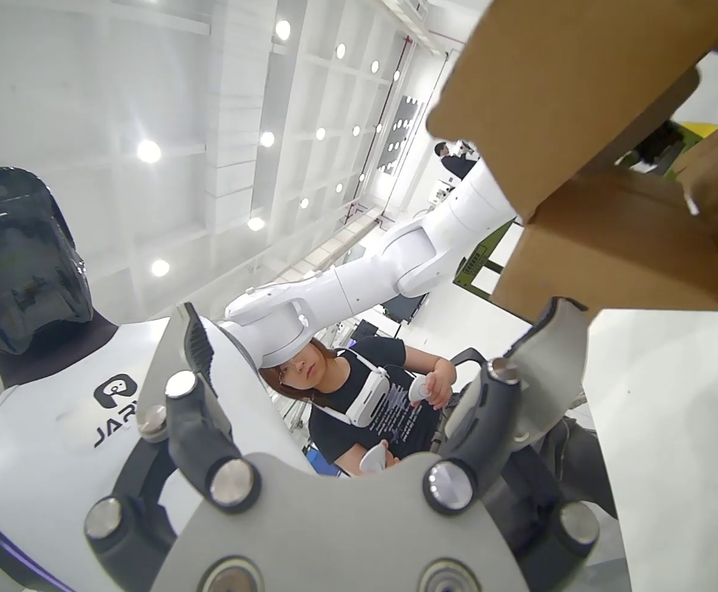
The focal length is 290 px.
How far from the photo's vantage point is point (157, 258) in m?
3.852

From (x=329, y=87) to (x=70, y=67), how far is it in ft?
10.717

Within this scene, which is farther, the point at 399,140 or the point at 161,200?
the point at 399,140

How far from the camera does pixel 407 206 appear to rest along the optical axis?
5.890m

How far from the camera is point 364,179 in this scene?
608.3 centimetres

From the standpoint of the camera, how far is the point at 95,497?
213 millimetres

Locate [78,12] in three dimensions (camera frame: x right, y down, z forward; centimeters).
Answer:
(-249.7, -249.9, 206.8)

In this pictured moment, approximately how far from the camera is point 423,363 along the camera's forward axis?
92.1 centimetres

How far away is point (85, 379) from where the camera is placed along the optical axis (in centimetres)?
25.8

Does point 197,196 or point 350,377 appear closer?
point 350,377

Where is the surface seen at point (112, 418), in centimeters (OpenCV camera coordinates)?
(-20.9, 10.4, 23.5)

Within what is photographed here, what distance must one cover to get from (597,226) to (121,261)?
15.092 ft

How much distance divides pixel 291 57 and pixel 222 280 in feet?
11.290

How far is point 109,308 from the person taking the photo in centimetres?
365.6

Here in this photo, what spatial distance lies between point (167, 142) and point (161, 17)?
1274 mm

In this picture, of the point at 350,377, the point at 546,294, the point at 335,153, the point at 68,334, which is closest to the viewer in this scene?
the point at 546,294

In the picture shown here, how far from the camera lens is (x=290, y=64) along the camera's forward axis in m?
3.667

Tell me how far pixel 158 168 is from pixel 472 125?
173.09 inches

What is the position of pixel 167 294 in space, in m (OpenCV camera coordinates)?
(-2.866, -0.025, 4.240)

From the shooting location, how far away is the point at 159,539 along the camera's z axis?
2.47 inches

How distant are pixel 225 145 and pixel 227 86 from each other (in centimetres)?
70.6

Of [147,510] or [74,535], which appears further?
[74,535]

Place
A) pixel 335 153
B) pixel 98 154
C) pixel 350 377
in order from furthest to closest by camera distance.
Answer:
pixel 335 153, pixel 98 154, pixel 350 377
